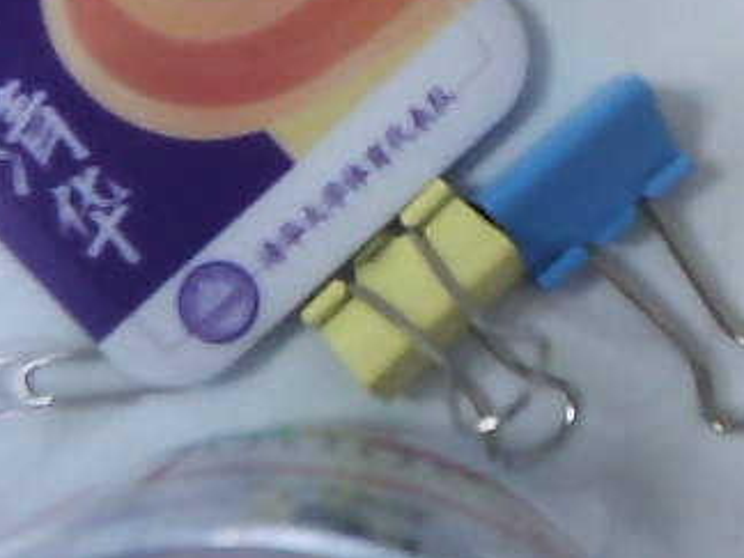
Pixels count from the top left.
1. How far off is the yellow clip @ column 373, row 345 from whoever took this picture?
13.4 cm
2. Give an estimate of the overall length of the blue clip @ column 572, row 196.
2.5 cm
3. need width of the blue clip @ column 572, row 196
1.6 cm
4. Let me know the depth of the blue clip @ column 572, row 196.
13.5 cm
